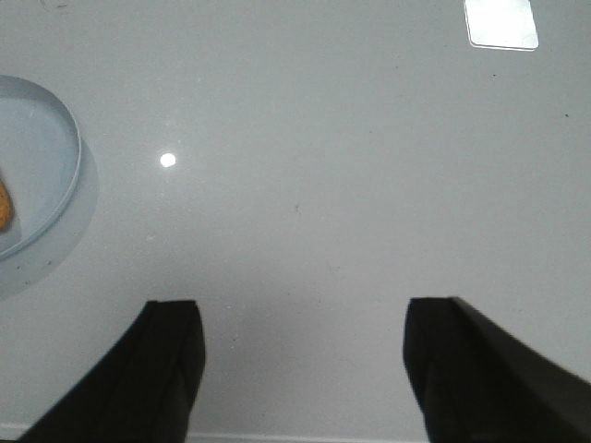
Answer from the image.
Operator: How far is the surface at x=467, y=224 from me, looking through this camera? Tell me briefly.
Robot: Around 0.391 meters.
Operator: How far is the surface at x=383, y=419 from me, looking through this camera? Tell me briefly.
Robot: Around 0.325 meters.
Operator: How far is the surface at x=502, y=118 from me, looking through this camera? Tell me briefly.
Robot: Around 0.440 meters.
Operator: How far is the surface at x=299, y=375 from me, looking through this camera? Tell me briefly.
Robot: Around 0.335 meters.
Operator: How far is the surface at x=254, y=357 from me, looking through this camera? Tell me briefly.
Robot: Around 0.338 meters.
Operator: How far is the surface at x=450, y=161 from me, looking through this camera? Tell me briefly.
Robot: Around 0.417 meters.
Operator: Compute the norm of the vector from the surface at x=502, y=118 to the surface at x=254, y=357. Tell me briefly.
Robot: The distance is about 0.320 meters.
